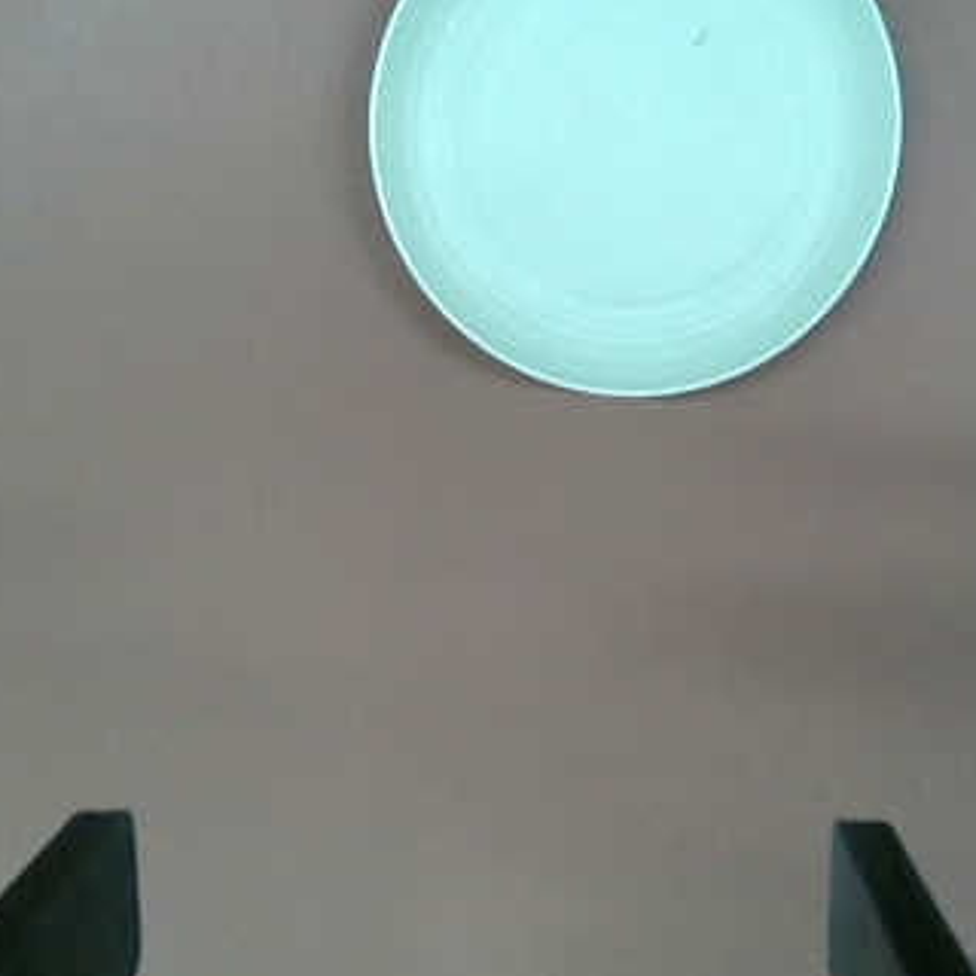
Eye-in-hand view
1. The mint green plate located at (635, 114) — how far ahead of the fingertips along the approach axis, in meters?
~0.372 m
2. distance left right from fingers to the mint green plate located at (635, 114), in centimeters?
right: 4.2 cm
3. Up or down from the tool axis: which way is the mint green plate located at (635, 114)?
up
